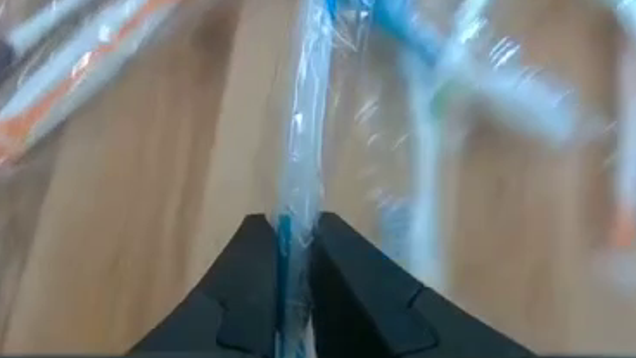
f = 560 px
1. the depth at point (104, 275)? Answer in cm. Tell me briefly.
14.9 cm.
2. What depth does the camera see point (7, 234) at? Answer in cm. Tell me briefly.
Depth: 14.1 cm.
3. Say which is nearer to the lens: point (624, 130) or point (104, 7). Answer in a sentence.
Point (104, 7) is nearer.
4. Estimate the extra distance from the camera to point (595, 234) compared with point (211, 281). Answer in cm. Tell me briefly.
14.7 cm more distance.
